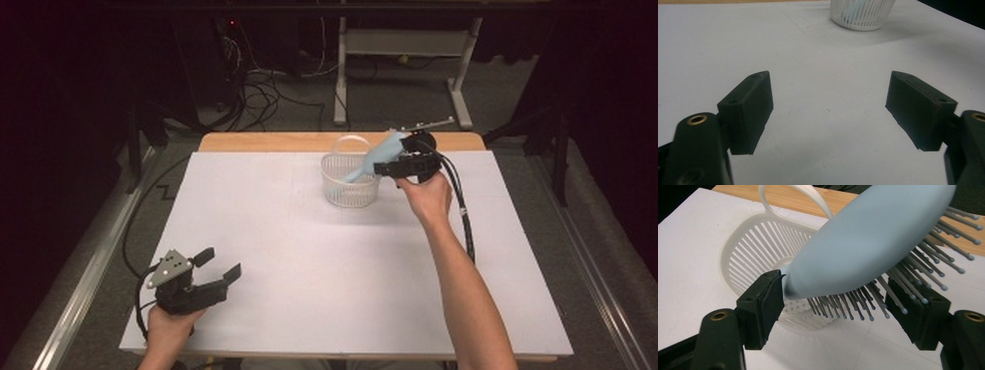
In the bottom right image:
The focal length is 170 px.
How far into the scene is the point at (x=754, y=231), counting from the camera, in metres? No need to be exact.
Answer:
0.20 metres
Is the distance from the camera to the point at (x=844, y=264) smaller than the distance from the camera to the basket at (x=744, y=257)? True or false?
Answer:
true
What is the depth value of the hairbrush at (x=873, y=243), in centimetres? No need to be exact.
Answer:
5 centimetres
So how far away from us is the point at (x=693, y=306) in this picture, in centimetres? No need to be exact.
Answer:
26 centimetres
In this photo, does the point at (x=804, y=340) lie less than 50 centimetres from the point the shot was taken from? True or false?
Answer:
true
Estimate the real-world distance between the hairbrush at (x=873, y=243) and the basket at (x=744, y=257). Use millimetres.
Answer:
188 millimetres
